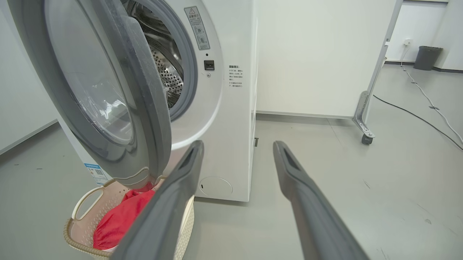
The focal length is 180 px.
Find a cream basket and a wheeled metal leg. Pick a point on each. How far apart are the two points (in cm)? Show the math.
Cream basket: at (79, 228), depth ≈ 41.3 cm
Wheeled metal leg: at (367, 138), depth ≈ 85.5 cm
Offset across the image ≈ 106.6 cm
Depth offset = 85.5 - 41.3 = 44.2 cm
Straight-line distance = √(offset across the image² + depth offset²) = √(106.6² + 44.2²) = 115.4 cm
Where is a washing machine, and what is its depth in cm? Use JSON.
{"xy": [145, 62], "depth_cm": 18.4}
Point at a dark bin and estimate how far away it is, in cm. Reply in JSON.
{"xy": [423, 58], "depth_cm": 221.3}
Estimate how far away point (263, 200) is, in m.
0.616
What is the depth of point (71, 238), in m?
0.369
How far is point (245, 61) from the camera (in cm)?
34.6
